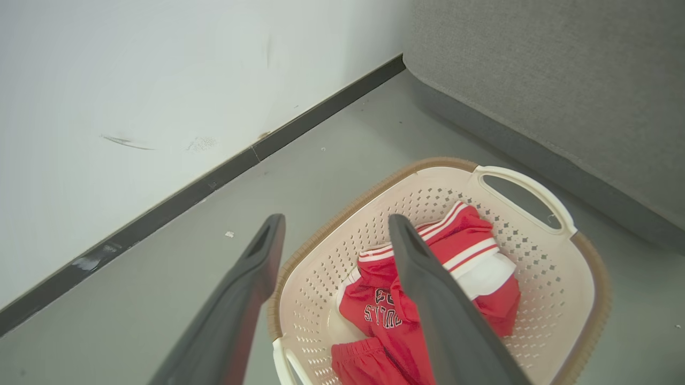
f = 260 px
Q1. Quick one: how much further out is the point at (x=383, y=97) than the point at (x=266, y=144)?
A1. 8.7 cm

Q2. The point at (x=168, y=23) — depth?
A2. 30.3 cm

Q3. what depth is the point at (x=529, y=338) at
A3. 26.5 cm

